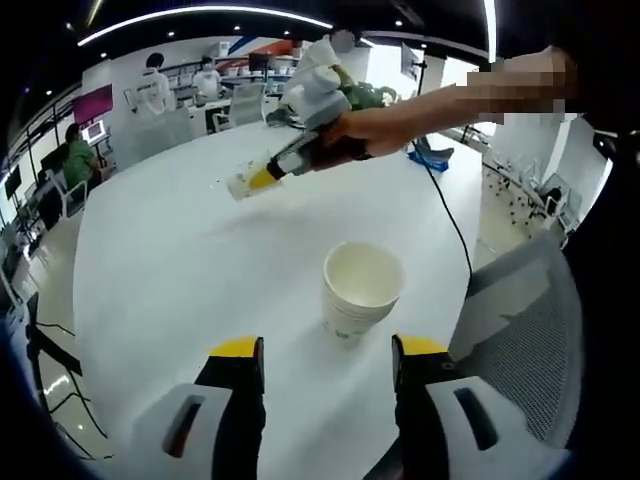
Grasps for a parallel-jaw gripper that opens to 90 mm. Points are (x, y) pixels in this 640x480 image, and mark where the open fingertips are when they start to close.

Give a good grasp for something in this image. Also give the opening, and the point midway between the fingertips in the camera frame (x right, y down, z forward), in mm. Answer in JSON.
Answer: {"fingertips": [[315, 285], [393, 314]], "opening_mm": 90, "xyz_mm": [31, 63, 217]}

